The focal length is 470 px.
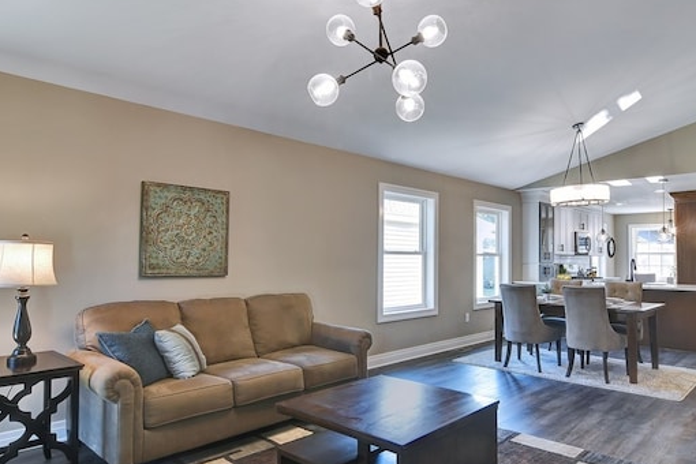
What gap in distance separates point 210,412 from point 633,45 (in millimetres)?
4370

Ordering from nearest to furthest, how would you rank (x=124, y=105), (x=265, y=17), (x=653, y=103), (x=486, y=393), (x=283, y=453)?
1. (x=283, y=453)
2. (x=265, y=17)
3. (x=124, y=105)
4. (x=486, y=393)
5. (x=653, y=103)

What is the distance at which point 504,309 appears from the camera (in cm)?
538

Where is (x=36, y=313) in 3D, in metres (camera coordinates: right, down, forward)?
(-2.02, 0.53, 3.17)

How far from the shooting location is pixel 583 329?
4769mm

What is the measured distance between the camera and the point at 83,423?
9.76ft

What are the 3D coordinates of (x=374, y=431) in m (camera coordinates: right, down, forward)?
(0.12, 0.91, 2.12)

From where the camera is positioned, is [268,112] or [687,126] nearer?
[268,112]

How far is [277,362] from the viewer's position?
11.7ft

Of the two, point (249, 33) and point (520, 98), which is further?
point (520, 98)

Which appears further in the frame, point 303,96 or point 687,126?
point 687,126

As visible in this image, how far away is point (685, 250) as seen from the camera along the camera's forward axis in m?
7.43

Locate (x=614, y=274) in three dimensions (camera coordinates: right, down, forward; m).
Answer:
(6.73, 1.08, 11.59)

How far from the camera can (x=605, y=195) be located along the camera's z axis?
16.6 feet

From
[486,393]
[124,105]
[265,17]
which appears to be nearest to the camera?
[265,17]

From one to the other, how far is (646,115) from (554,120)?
51.1 inches

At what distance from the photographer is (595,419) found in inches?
142

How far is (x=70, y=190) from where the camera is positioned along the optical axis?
3.33 m

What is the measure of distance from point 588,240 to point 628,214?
8.42ft

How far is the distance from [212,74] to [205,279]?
162cm

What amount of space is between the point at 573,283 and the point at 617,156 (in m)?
1.98

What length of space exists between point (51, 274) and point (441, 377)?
3.60 metres

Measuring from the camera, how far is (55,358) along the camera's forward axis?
2.87 meters
